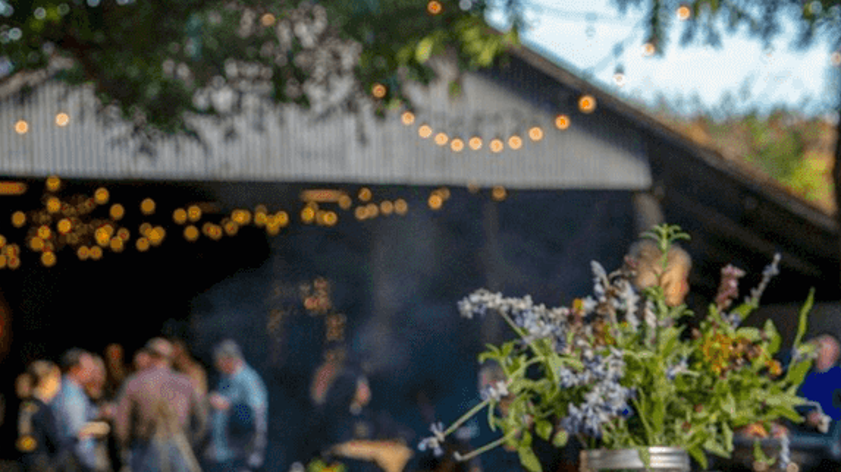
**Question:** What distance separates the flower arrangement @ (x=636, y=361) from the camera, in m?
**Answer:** 2.18

